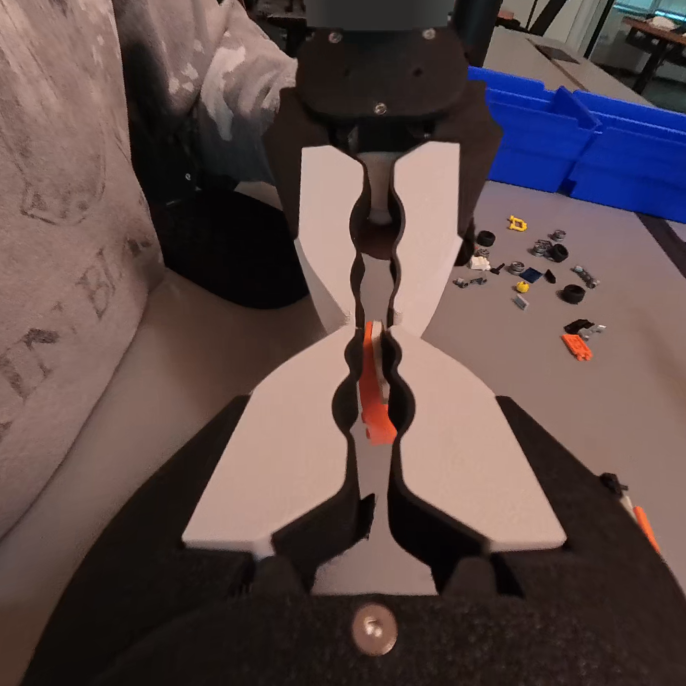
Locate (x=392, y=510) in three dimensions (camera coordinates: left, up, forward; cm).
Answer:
(-1.0, -3.4, 7.6)

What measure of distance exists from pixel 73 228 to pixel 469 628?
0.844 ft

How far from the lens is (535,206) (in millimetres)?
541

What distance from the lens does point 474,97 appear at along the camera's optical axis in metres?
0.161

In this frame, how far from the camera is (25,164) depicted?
0.192 m

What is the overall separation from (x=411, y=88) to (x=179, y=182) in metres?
0.294

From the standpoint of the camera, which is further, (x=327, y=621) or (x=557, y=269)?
(x=557, y=269)

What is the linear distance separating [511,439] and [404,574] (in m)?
0.155

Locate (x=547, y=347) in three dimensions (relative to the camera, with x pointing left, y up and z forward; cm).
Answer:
(-18.4, -0.4, 33.1)

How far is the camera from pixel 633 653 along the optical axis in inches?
1.80

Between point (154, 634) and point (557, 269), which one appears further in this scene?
point (557, 269)

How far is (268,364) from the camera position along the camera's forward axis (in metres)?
0.289

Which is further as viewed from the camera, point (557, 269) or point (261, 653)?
point (557, 269)

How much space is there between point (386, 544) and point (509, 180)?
0.566m

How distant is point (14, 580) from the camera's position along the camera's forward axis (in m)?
0.186

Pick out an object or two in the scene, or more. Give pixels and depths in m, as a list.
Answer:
- orange plate (373, 395): 0.142 m

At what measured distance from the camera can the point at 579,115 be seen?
56.3 centimetres

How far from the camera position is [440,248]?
0.482ft
